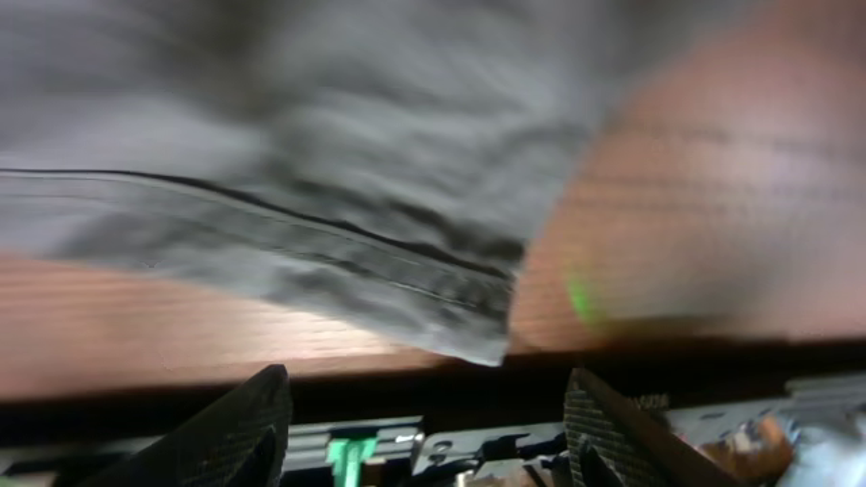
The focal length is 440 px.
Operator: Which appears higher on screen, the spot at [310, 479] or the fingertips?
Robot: the fingertips
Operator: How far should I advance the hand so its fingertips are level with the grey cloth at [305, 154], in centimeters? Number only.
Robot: 2.9
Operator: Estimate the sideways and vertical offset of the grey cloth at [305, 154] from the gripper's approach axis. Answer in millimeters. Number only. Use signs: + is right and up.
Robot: [-29, 47]
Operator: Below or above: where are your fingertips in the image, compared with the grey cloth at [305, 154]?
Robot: below
